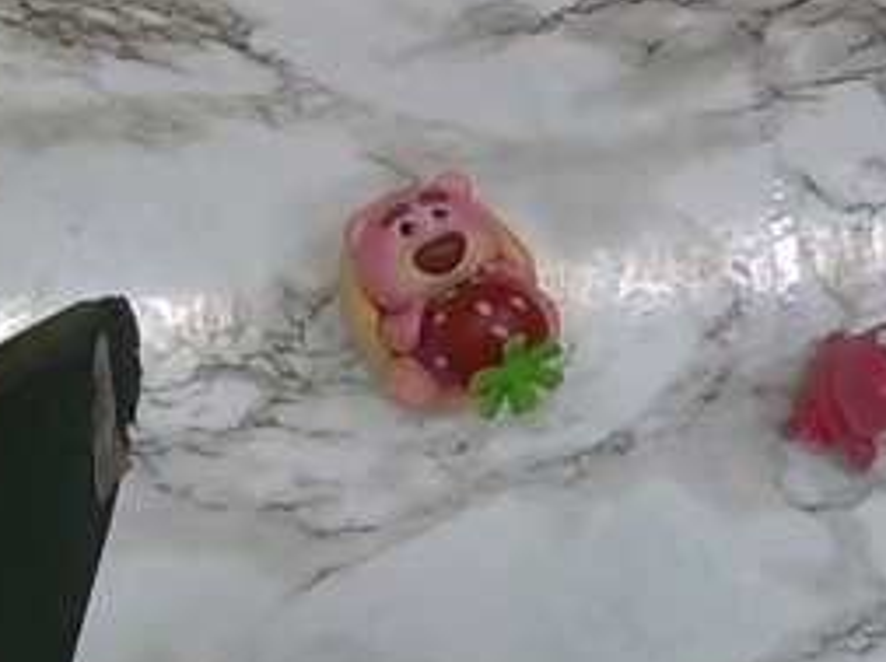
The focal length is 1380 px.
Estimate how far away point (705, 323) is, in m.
0.403
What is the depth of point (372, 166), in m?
0.388
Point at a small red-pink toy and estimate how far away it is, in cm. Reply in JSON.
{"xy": [849, 411], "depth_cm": 36.9}
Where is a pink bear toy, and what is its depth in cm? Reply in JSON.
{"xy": [450, 320], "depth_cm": 33.6}
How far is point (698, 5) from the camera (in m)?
0.424
